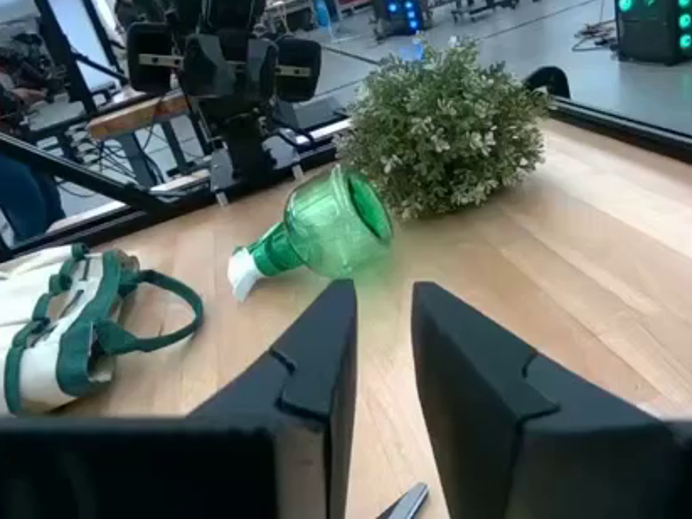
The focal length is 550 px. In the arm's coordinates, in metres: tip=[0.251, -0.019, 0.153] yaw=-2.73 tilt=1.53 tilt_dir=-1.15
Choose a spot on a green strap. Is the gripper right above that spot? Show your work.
Green strap: pixel (122, 342)
Going straight down, the gripper lands: below the image
Error right in the image ≈ -0.223 m
Error up in the image ≈ 0.251 m
Image right, in the arm's axes = (cos(yaw), sin(yaw)) = (cos(-2.73), sin(-2.73)) = (-0.916, -0.400)
Image up, in the arm's axes = (-sin(yaw), cos(yaw)) = (0.400, -0.916)
Move = error right × image right + error up × image up = -0.223 × (-0.916, -0.400) + 0.251 × (0.400, -0.916) = (0.305, -0.141) m
New position = tip + move = (0.251, -0.019) + (0.305, -0.141) = (0.556, -0.160) m
Length of the move = √(0.305² + (-0.141)²) = 0.336 m
Lined up (within 0.02 m)? 0.336 ≥ 0.02, so no
